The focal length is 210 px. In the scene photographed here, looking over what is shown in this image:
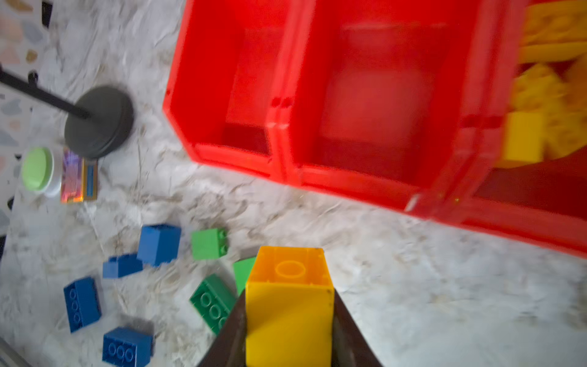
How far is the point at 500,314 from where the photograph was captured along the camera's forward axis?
16.3 centimetres

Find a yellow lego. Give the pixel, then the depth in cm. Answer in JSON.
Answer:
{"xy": [288, 305], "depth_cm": 7.3}

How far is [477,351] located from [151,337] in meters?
0.36

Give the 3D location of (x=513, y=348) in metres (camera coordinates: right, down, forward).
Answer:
(0.174, 0.121, 0.159)

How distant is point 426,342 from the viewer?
0.18m

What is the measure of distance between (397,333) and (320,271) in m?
0.17

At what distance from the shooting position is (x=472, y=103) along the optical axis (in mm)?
115

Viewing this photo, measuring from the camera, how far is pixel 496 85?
0.11 metres

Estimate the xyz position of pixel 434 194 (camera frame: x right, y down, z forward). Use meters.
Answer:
(0.099, 0.008, 0.141)

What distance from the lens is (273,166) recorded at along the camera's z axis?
0.19 m

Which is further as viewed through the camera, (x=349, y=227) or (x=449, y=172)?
(x=349, y=227)

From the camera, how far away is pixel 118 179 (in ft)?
1.06

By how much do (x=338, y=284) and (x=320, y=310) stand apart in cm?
14.7

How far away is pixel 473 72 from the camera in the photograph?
0.382ft

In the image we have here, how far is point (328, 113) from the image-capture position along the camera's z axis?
0.22 metres

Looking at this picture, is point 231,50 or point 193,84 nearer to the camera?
point 193,84

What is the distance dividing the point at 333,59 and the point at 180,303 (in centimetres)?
33.1

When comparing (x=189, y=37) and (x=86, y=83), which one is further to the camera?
(x=86, y=83)
